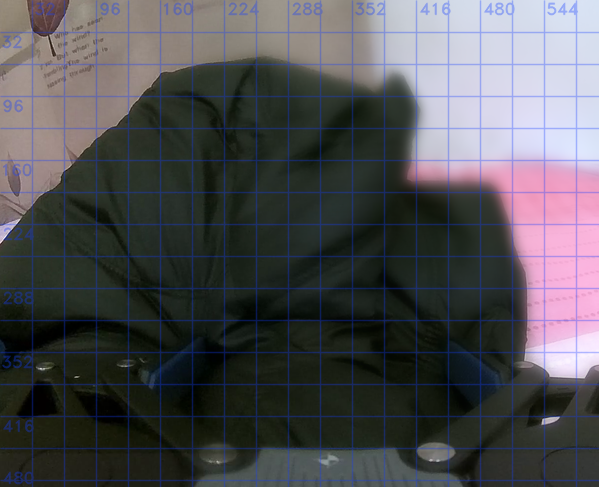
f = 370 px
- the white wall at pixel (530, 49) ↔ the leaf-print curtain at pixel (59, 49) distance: 62 cm
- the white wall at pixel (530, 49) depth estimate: 33 cm
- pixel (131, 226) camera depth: 14 cm
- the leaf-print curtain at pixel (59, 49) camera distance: 39 cm
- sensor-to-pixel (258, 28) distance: 36 cm
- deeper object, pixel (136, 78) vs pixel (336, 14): pixel (136, 78)
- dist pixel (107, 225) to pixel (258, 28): 32 cm
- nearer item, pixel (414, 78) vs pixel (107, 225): pixel (107, 225)
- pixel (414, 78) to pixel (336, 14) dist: 12 cm
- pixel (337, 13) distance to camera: 35 cm
